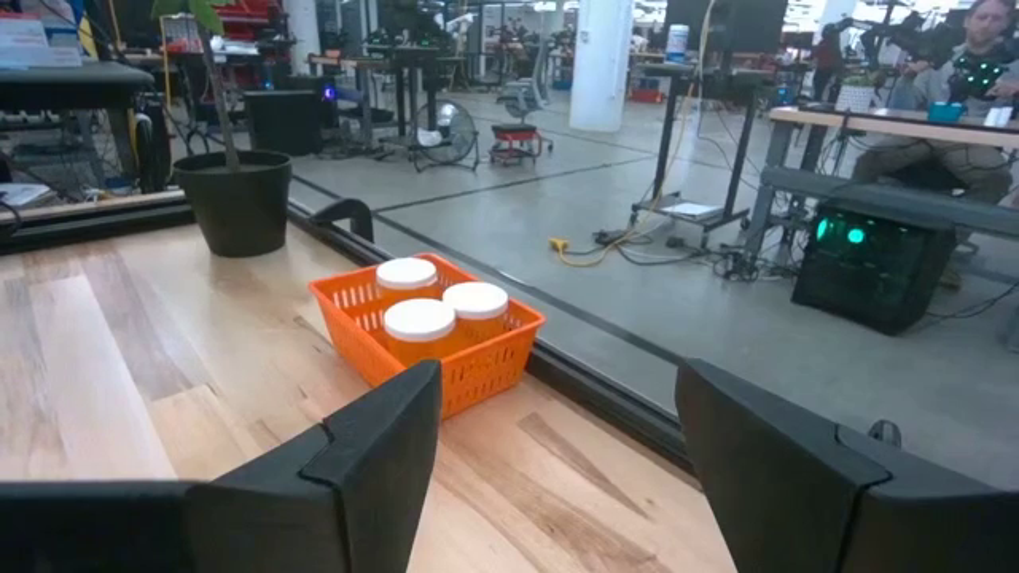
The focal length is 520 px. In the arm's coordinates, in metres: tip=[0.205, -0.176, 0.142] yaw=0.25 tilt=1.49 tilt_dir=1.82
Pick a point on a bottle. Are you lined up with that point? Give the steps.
Bottle: at (419, 319)
Where the gripper would land, going straight down: below the picture
Gap right in the picture ≈ -0.062 m
Gap up in the picture ≈ 0.201 m
Picture right, in the arm's axes = (cos(yaw), sin(yaw)) = (cos(0.25), sin(0.25)) = (0.969, 0.247)
Picture up, in the arm's axes = (-sin(yaw), cos(yaw)) = (-0.247, 0.969)
Move = gap right * picture right + gap up * picture up = -0.062 * (0.969, 0.247) + 0.201 * (-0.247, 0.969) = (-0.110, 0.179) m
Goal = tip + move = (0.205, -0.176) + (-0.110, 0.179) = (0.095, 0.003) m
Distance to move = sqrt((-0.110)^2 + 0.179^2) = 0.210 m
Lined up (within 0.02 m)? 0.210 >= 0.02, so no
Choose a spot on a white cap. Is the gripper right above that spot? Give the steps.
White cap: at (480, 301)
Where the gripper would land, going straight down: below the picture
Gap right in the picture ≈ -0.025 m
Gap up in the picture ≈ 0.228 m
Picture right, in the arm's axes = (cos(yaw), sin(yaw)) = (cos(0.25), sin(0.25)) = (0.969, 0.247)
Picture up, in the arm's axes = (-sin(yaw), cos(yaw)) = (-0.247, 0.969)
Move = gap right * picture right + gap up * picture up = -0.025 * (0.969, 0.247) + 0.228 * (-0.247, 0.969) = (-0.081, 0.215) m
Goal = tip + move = (0.205, -0.176) + (-0.081, 0.215) = (0.124, 0.039) m
Distance to move = sqrt((-0.081)^2 + 0.215^2) = 0.230 m
Lined up (within 0.02 m)? 0.230 >= 0.02, so no
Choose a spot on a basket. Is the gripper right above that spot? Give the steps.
Basket: at (483, 371)
Where the gripper would land, going straight down: below the picture
Gap right in the picture ≈ -0.019 m
Gap up in the picture ≈ 0.197 m
Picture right, in the arm's axes = (cos(yaw), sin(yaw)) = (cos(0.25), sin(0.25)) = (0.969, 0.247)
Picture up, in the arm's axes = (-sin(yaw), cos(yaw)) = (-0.247, 0.969)
Move = gap right * picture right + gap up * picture up = -0.019 * (0.969, 0.247) + 0.197 * (-0.247, 0.969) = (-0.067, 0.186) m
Goal = tip + move = (0.205, -0.176) + (-0.067, 0.186) = (0.138, 0.010) m
Distance to move = sqrt((-0.067)^2 + 0.186^2) = 0.198 m
Lined up (within 0.02 m)? 0.198 >= 0.02, so no
